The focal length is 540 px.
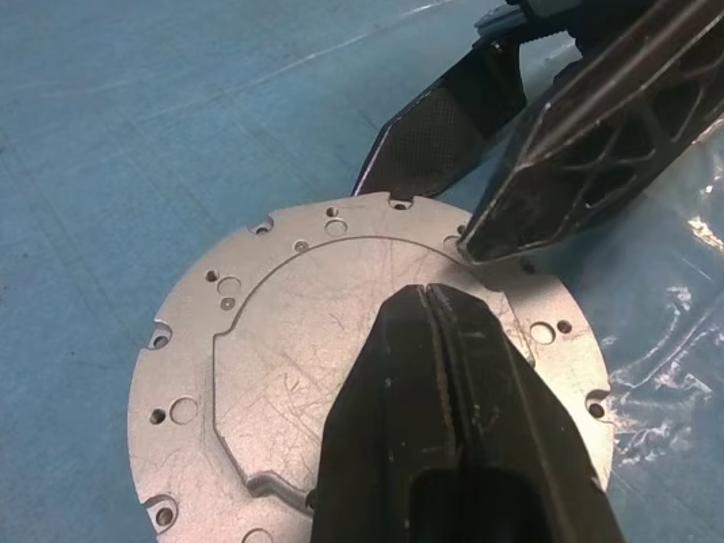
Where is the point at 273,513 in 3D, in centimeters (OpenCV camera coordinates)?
(-1.5, 4.0, 8.9)

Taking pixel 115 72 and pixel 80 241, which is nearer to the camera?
pixel 80 241

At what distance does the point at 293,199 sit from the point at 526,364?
0.399 feet

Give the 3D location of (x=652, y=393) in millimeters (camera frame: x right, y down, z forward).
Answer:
(80, 34, 145)

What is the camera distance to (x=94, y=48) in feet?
0.75

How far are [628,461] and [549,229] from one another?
0.235ft

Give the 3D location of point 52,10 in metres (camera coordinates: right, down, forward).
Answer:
(-0.146, -0.124, 0.246)

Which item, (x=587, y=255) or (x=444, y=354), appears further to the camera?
(x=587, y=255)

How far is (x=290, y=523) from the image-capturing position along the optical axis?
88 millimetres

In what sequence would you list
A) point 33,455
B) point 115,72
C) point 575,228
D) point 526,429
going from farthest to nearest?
point 115,72 → point 33,455 → point 575,228 → point 526,429

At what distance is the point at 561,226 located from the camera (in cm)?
10.5

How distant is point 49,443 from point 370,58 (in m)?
0.18

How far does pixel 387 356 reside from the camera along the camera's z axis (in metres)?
0.07

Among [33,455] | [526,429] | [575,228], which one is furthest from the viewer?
[33,455]

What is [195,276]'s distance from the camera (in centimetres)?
11.7

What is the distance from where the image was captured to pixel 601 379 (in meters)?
0.10

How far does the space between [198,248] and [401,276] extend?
8.1cm

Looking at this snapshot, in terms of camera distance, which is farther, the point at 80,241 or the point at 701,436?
the point at 80,241

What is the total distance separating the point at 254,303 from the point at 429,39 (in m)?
0.17

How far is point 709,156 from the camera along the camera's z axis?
19.1 cm

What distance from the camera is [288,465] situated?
0.301ft

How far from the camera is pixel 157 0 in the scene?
25.0 centimetres

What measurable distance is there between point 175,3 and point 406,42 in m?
0.11
